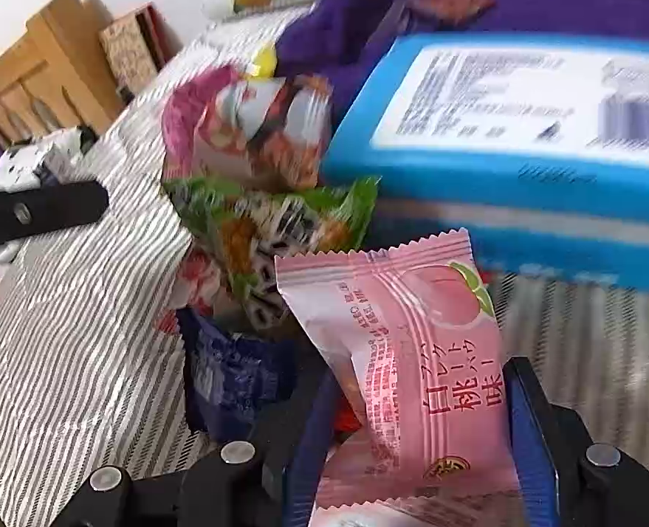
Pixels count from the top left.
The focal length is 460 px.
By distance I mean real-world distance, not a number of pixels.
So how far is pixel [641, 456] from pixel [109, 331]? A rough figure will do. 257 mm
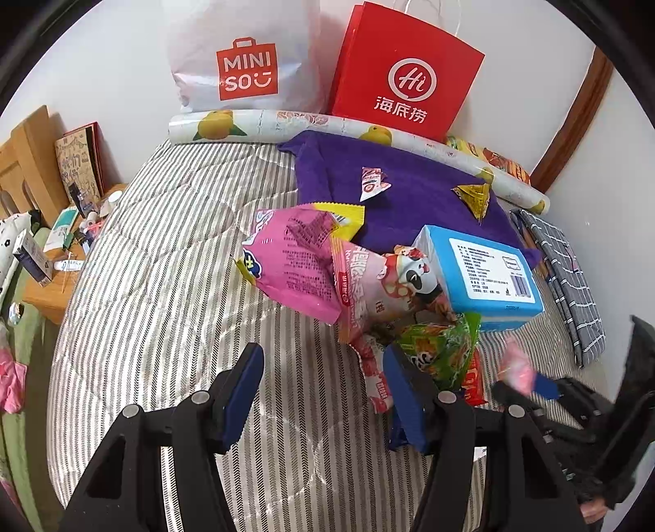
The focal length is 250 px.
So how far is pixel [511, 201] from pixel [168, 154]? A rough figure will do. 706 mm
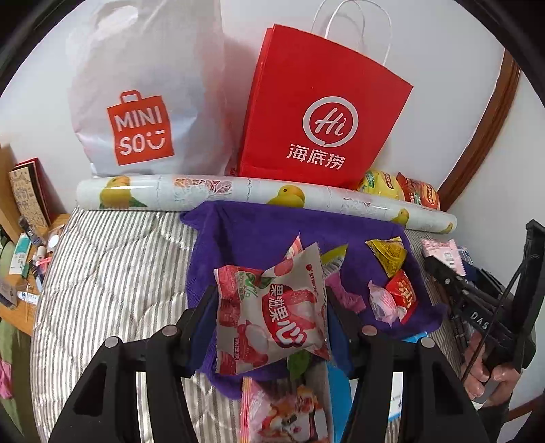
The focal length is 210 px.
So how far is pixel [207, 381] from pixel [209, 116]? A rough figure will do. 303 mm
